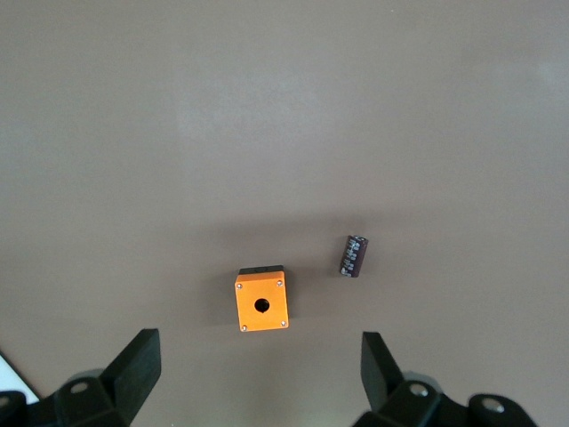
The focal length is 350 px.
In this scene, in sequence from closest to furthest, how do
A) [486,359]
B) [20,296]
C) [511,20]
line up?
[511,20], [20,296], [486,359]

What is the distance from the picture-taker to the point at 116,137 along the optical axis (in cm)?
51.5

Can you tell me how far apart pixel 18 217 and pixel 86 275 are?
0.445 ft

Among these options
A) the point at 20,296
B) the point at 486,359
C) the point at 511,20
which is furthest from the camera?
the point at 486,359

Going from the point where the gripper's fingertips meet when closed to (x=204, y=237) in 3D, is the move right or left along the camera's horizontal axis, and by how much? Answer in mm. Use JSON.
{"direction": "left", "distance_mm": 119}

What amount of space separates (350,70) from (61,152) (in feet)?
1.482

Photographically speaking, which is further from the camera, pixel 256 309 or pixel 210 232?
pixel 210 232

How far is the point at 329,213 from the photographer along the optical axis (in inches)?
21.41

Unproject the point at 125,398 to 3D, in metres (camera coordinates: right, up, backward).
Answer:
(-0.057, -0.065, -0.121)

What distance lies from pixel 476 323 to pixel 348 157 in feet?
1.183

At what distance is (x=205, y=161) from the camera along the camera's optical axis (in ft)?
1.722

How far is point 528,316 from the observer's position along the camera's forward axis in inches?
22.97

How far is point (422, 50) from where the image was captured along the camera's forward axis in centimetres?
50.4

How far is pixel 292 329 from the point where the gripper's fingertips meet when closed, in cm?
43.5

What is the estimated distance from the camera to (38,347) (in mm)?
571

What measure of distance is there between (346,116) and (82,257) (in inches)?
18.53

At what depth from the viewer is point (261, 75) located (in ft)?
1.656

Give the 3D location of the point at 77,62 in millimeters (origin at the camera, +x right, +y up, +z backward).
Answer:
(-304, 221, -495)

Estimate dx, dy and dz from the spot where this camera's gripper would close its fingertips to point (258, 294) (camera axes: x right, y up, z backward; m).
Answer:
(-0.030, -0.056, -0.335)

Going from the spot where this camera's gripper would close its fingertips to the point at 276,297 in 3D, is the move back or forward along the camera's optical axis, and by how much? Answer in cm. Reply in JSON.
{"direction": "forward", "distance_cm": 33.6}

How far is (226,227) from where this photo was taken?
54.3 cm

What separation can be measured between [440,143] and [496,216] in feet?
0.503

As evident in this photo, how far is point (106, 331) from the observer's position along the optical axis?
56.9 cm

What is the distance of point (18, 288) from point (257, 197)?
41.6cm

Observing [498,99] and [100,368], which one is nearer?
[498,99]

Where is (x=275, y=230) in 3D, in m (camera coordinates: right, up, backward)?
(-0.018, -0.025, -0.547)

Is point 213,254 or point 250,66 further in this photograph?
point 213,254
